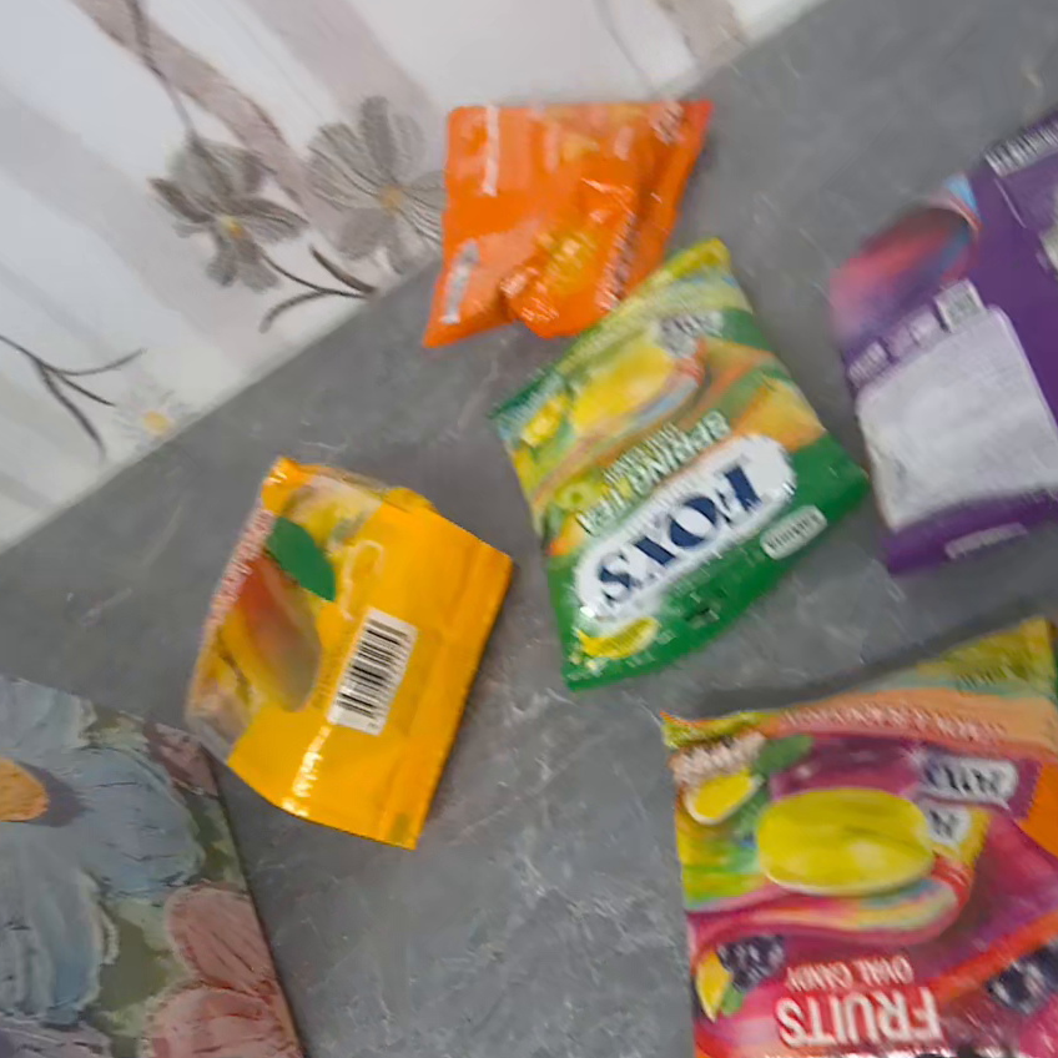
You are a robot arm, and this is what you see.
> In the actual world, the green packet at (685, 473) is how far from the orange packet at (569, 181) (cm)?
18.0 centimeters
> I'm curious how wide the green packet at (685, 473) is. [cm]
11.8 centimeters
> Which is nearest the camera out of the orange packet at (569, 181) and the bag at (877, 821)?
the bag
